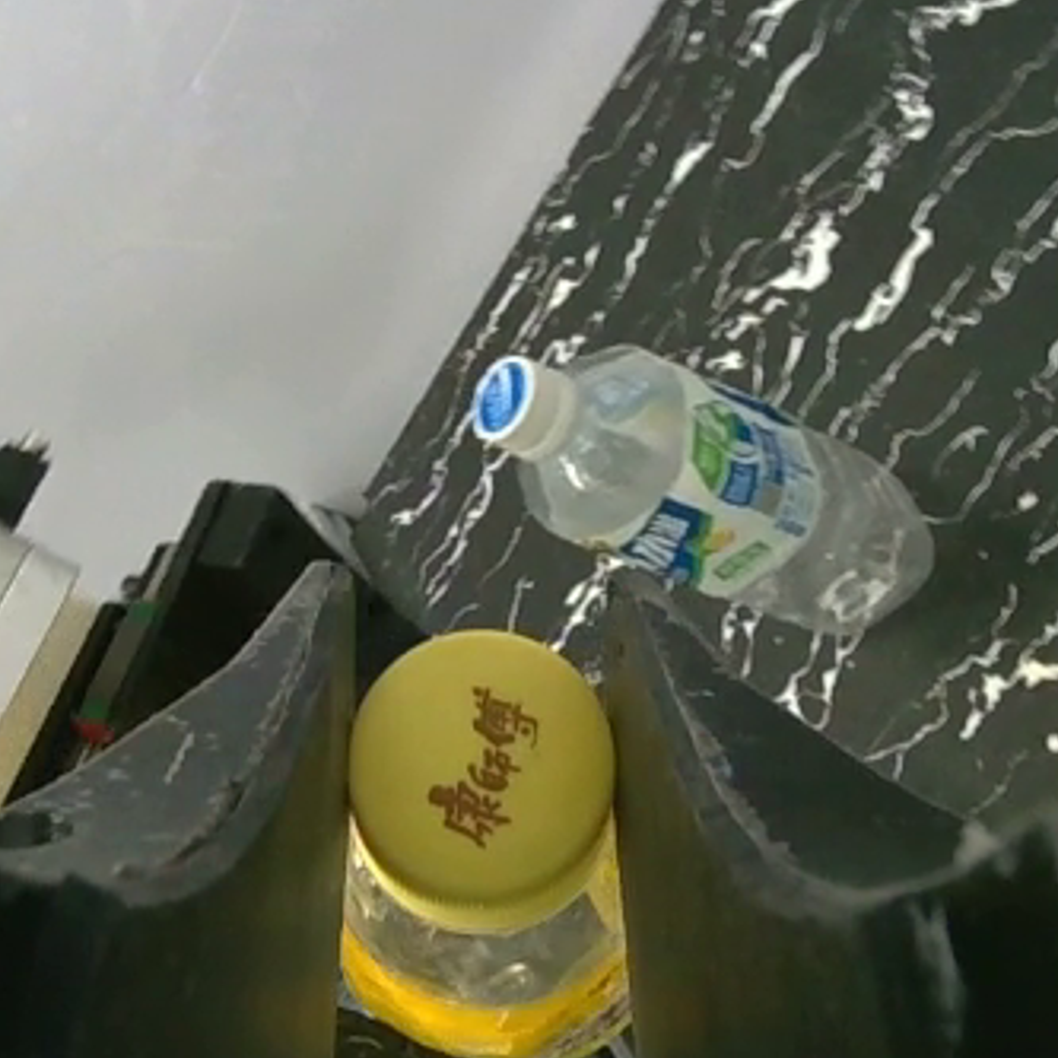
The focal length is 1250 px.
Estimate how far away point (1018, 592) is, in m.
0.459
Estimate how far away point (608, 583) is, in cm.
63.3
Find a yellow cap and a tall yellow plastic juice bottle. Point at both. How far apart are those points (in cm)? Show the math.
Yellow cap: at (478, 757), depth ≈ 13.4 cm
Tall yellow plastic juice bottle: at (484, 900), depth ≈ 12.7 cm
Offset in the image plane ≈ 1.3 cm
Depth offset = 13.4 − 12.7 = 0.7 cm
Distance = √(offset in the image plane² + depth offset²) = √(1.3² + 0.7²) = 1.5 cm
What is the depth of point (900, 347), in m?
0.537
